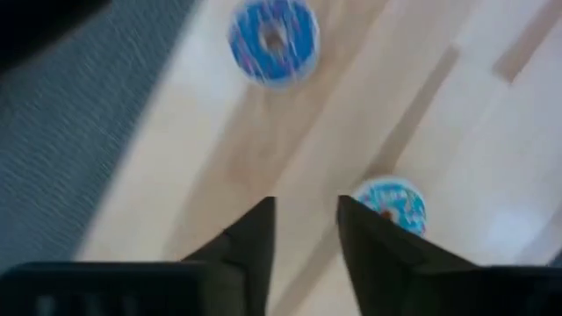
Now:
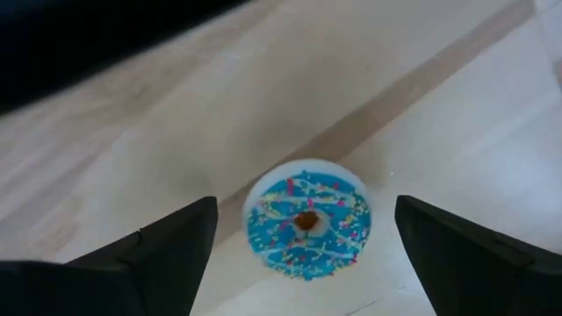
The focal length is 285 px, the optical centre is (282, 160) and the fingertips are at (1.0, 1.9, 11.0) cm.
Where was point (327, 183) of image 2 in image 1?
[386, 190]
